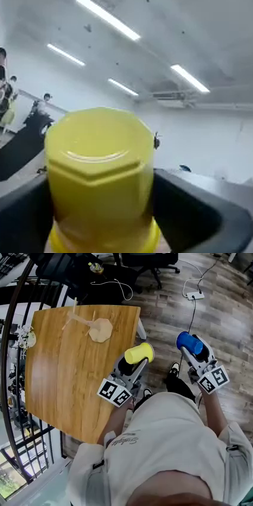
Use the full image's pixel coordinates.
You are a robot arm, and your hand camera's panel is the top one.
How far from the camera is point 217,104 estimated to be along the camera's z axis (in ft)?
16.593

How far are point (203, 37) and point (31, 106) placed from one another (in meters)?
5.370

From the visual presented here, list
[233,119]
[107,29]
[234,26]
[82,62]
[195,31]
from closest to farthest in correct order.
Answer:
1. [234,26]
2. [195,31]
3. [107,29]
4. [233,119]
5. [82,62]

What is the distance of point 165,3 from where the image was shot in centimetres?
289.5

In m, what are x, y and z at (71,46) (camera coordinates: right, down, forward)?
(-1.812, -2.631, 5.377)

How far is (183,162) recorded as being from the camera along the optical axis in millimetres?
5560

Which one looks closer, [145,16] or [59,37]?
[145,16]

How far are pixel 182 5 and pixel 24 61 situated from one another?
194.98 inches

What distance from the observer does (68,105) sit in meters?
6.037

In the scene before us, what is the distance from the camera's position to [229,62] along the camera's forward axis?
4.166 m

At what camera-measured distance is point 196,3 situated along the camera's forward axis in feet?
8.875

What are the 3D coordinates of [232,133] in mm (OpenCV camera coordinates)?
(2948, 298, 4858)

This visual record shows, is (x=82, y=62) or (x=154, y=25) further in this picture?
(x=82, y=62)

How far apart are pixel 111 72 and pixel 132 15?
288.2cm

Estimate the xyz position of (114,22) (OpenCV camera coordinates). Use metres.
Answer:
(-0.166, -1.761, 2.688)

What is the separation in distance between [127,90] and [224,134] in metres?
3.564

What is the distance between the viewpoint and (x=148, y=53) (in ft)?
15.752

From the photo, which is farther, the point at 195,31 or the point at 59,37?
the point at 59,37

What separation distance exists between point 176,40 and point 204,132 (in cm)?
289.2

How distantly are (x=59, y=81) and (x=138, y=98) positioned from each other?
3029 mm

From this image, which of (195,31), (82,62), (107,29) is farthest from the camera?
(82,62)

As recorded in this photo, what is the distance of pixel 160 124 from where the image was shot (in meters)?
6.586

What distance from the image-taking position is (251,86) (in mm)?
4528
